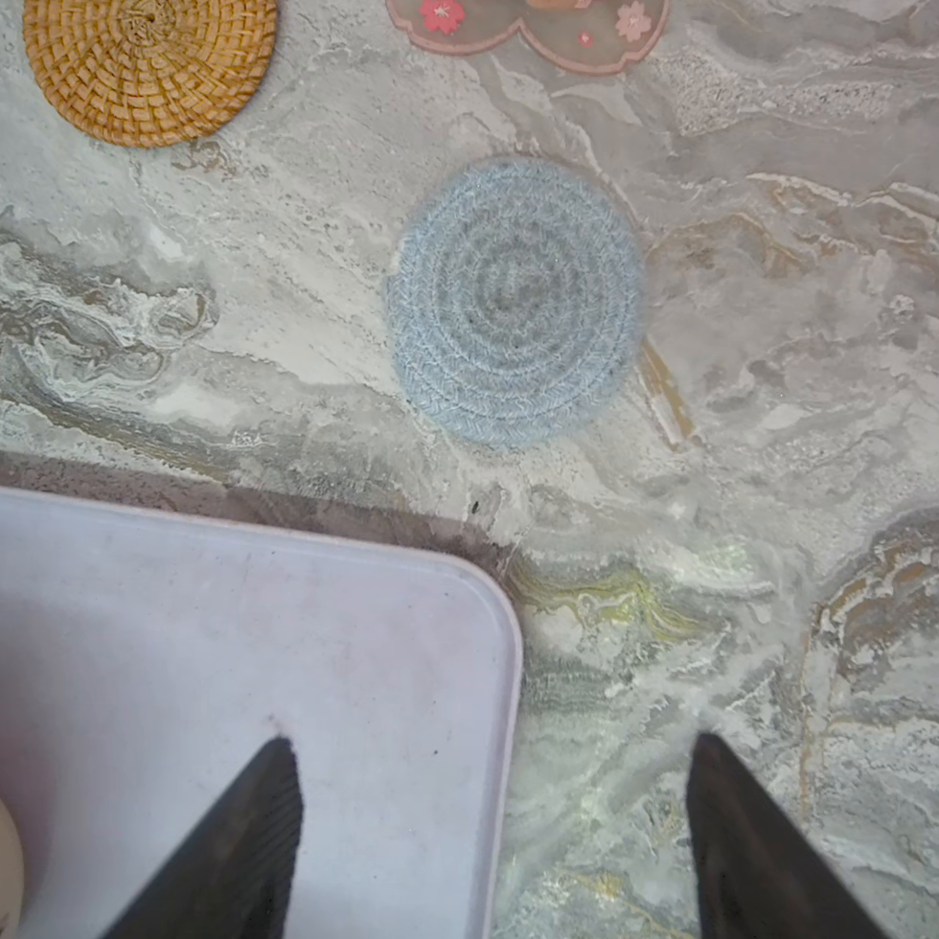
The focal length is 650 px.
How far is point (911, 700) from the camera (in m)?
0.248
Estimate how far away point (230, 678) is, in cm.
25.0
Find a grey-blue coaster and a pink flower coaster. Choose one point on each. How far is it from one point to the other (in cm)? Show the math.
Grey-blue coaster: at (517, 282), depth ~ 26.0 cm
Pink flower coaster: at (460, 10), depth ~ 27.1 cm
Difference across the image ~ 11.1 cm
Depth difference = 27.1 - 26.0 = 1.1 cm
Straight-line distance = sqrt(difference across the image**2 + depth difference**2) = sqrt(11.1**2 + 1.1**2) = 11.2 cm
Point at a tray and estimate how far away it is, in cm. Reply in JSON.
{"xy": [90, 649], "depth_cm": 25.2}
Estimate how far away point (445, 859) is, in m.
0.243
